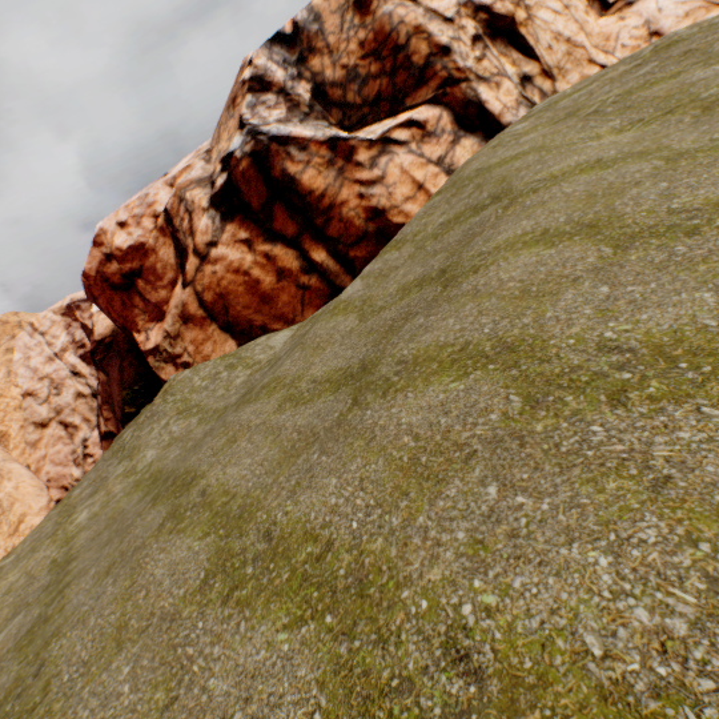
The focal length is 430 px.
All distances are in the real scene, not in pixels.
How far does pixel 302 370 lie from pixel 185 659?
6.93 m

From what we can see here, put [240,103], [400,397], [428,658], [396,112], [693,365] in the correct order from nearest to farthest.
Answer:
[428,658] → [693,365] → [400,397] → [396,112] → [240,103]

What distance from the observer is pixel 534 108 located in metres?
18.6

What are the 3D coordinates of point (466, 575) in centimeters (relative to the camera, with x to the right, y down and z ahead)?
(74, 151, 306)

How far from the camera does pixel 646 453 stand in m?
3.11

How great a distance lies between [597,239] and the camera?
6419 mm

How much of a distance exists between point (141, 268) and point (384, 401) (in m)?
24.0

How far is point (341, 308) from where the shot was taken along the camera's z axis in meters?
12.5

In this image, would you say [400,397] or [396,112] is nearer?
[400,397]

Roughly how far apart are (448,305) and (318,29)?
67.2ft

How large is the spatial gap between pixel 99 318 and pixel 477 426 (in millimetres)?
36680

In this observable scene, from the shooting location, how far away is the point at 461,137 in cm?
1857

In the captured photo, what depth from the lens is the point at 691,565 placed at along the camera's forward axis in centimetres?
237

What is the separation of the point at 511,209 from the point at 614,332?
6118 mm

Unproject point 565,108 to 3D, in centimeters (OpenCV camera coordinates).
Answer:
(728, -896, 1546)

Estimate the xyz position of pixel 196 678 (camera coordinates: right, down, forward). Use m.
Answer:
(-1.46, 2.82, 3.76)

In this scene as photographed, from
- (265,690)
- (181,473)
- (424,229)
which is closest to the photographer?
(265,690)

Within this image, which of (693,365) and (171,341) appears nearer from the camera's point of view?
(693,365)

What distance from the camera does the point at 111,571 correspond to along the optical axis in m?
7.39

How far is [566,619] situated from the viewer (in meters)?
2.45

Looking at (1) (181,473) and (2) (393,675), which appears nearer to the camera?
(2) (393,675)

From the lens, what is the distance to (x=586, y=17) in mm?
21821

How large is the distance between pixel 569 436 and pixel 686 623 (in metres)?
1.60
